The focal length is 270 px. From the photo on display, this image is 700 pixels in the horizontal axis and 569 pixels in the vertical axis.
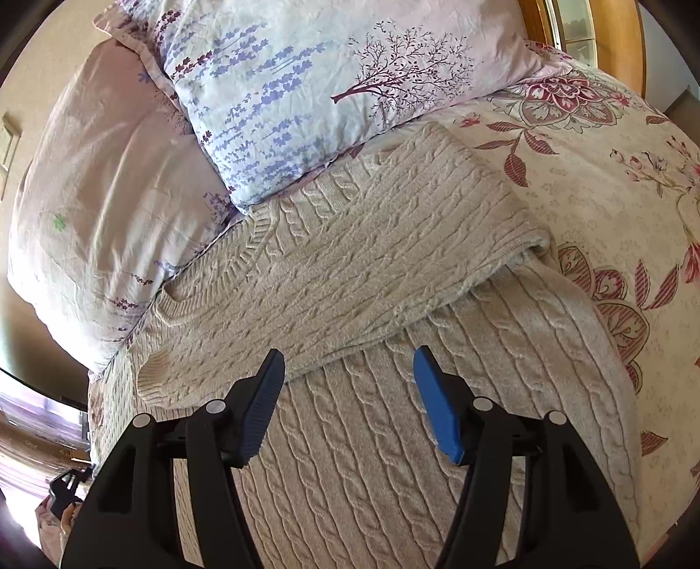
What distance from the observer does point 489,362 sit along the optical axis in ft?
0.38

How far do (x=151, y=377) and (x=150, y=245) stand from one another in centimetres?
15.8

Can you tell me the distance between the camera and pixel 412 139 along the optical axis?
0.19 m

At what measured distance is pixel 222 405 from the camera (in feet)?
0.24

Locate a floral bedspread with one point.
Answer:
(590, 174)

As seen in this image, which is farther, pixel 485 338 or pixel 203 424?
pixel 485 338

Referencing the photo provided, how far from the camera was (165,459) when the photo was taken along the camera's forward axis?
0.06 metres

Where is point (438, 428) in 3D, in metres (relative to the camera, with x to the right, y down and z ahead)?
(0.030, 0.049, 0.078)

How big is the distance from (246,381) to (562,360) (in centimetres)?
14.0

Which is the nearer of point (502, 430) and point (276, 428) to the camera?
point (502, 430)

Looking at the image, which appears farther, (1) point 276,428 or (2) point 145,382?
(2) point 145,382

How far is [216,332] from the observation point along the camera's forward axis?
22.2 centimetres

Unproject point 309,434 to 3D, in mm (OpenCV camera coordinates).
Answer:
(-24, 88, 141)

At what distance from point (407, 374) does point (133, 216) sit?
321 millimetres

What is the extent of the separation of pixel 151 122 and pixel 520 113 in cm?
38.4

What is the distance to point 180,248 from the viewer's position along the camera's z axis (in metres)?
0.28

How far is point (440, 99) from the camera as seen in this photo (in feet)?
0.66

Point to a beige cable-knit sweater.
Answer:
[350, 280]

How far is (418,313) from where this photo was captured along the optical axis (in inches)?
5.48
